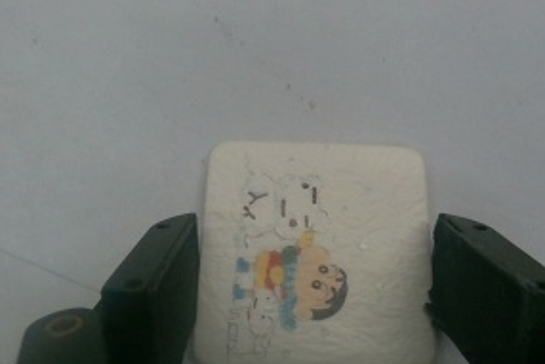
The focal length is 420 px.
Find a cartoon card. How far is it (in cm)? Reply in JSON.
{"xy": [315, 275], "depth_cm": 8.8}
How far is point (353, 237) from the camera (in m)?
0.09
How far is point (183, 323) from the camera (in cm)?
8.0
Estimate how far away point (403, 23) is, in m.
0.13
